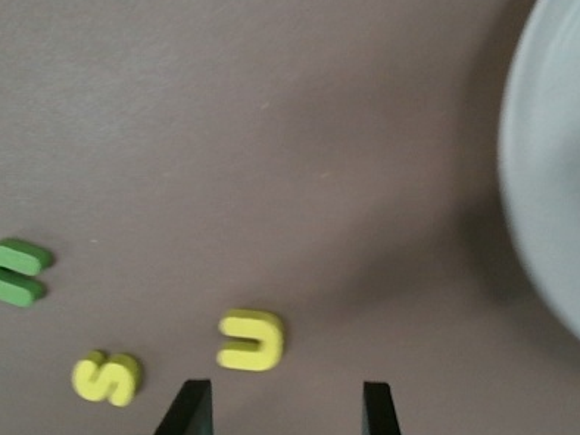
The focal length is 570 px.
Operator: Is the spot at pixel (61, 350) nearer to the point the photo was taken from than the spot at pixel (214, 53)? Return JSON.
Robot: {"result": false}
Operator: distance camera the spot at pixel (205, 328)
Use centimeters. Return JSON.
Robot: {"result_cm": 24.0}
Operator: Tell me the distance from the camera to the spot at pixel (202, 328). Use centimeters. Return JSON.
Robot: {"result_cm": 24.0}
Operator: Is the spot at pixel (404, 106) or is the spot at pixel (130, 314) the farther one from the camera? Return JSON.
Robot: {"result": "spot at pixel (130, 314)"}
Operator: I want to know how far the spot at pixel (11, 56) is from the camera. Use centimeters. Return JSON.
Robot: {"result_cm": 21.7}
